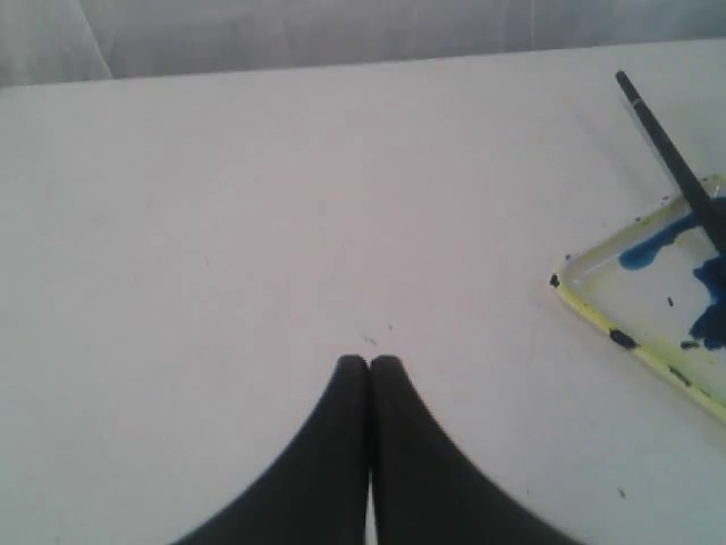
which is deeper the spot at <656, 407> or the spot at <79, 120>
spot at <79, 120>
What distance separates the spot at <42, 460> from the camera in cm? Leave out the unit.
29.3
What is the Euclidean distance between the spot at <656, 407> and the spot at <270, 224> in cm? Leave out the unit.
28.6
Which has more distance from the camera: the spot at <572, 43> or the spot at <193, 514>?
spot at <572, 43>
